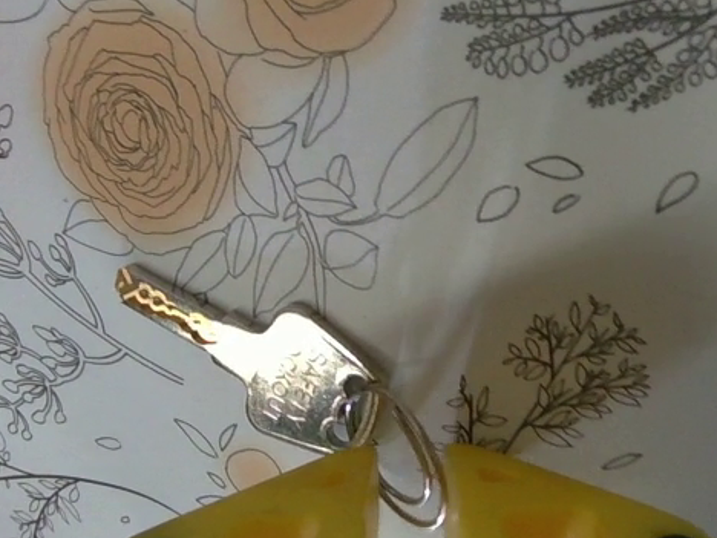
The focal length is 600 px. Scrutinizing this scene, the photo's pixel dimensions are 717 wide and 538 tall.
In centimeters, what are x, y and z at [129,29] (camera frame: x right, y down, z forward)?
(-3.5, -3.6, 9.2)

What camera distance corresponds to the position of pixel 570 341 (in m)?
0.079

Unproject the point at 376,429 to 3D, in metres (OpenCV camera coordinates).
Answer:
(0.003, 0.026, 0.098)

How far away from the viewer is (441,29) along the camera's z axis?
73 mm

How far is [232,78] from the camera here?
0.087 m

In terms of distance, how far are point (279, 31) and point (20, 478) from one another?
0.125 meters

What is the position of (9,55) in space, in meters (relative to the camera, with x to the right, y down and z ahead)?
(-0.059, -0.036, 0.104)

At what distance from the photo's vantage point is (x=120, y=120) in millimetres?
99

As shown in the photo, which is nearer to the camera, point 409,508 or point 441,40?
point 441,40

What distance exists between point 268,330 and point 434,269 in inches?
1.21

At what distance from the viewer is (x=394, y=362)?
3.64 inches

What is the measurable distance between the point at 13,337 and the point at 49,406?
0.054 ft

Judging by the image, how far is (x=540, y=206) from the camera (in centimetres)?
7.5

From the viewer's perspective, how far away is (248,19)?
3.27 inches

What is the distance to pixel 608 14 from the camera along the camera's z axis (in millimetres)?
64

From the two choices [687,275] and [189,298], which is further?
[189,298]

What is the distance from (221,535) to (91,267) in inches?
2.50

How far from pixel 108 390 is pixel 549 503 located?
0.089 m

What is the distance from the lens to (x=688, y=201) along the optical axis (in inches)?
2.65

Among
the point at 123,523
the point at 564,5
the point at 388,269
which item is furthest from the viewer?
the point at 123,523

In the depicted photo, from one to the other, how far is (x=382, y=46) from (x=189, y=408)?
75mm

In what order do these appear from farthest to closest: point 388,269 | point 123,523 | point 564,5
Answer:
1. point 123,523
2. point 388,269
3. point 564,5

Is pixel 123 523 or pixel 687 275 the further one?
pixel 123 523
